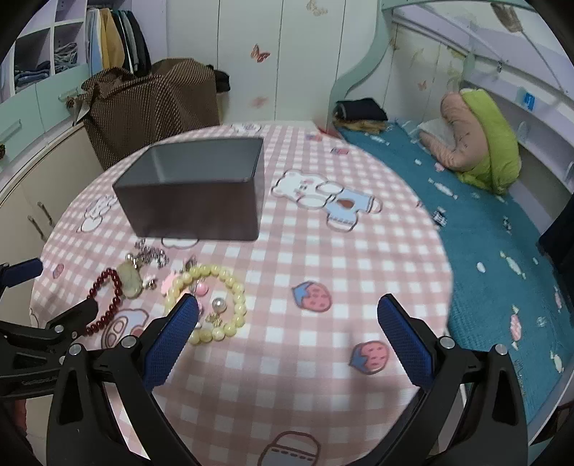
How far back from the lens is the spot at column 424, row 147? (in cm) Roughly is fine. 119
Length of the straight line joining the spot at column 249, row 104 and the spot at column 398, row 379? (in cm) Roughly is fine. 159
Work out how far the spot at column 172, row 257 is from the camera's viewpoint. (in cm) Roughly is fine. 19
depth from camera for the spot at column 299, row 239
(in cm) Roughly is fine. 21
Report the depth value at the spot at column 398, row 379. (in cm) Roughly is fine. 12
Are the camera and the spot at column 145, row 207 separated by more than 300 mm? No
